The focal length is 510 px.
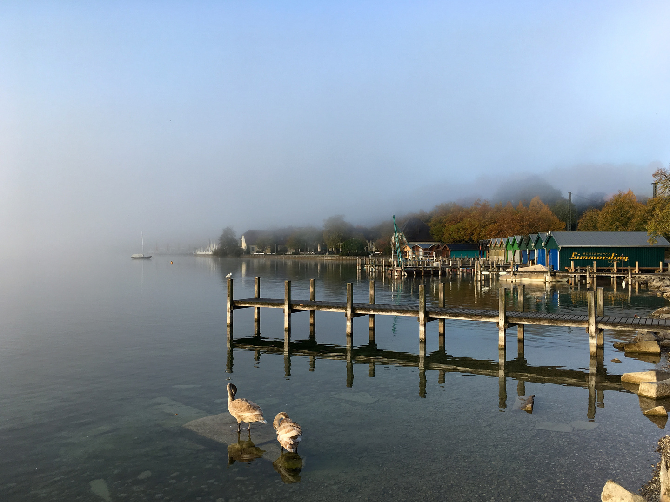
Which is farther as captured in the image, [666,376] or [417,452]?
[666,376]

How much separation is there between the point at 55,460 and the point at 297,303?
50.1 ft

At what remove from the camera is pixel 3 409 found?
16.5 metres

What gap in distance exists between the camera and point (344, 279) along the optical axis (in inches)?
3068

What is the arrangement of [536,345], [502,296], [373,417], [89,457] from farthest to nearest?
1. [536,345]
2. [502,296]
3. [373,417]
4. [89,457]

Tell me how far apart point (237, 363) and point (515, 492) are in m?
14.4

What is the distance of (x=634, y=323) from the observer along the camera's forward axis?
19391 millimetres

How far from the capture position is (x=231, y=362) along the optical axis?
74.6 ft

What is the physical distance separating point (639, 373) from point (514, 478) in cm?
964

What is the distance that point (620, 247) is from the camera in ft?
217

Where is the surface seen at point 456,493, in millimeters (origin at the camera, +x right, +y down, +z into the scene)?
(2574, 5142, 10703)

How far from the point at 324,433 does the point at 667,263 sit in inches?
2763

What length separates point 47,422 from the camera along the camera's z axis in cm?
1509

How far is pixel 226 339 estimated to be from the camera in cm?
2836

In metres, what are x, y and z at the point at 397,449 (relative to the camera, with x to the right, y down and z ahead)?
(1.59, 5.07, 12.89)

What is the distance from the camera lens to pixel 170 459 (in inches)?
488

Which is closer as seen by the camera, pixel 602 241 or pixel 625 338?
pixel 625 338

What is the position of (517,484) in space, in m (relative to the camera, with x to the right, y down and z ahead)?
(3.99, 5.12, 11.08)

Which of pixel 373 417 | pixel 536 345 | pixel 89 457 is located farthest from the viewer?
pixel 536 345

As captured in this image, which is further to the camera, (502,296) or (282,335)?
(282,335)

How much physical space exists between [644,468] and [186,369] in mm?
16455

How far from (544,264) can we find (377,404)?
2503 inches

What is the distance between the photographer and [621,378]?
18.6 metres
